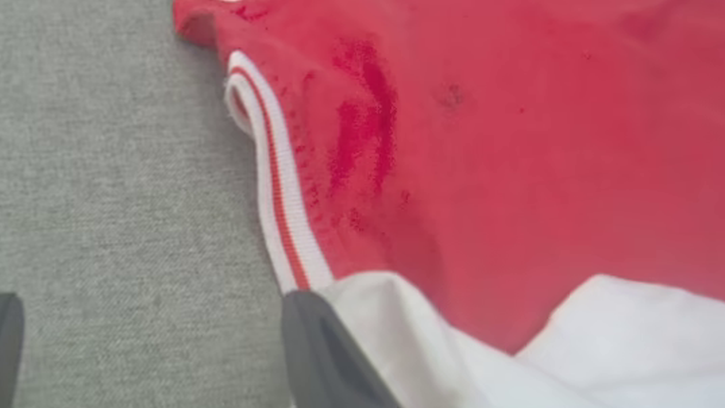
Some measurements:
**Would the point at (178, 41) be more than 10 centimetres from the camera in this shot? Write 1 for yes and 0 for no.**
1

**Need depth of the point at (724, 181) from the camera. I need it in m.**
0.245 metres.

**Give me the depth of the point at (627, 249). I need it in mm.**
211 millimetres.

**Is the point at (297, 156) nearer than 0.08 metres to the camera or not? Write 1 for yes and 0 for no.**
0

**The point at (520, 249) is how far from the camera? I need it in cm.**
19.9 centimetres.

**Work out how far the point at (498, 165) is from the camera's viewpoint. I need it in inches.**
8.6 inches.

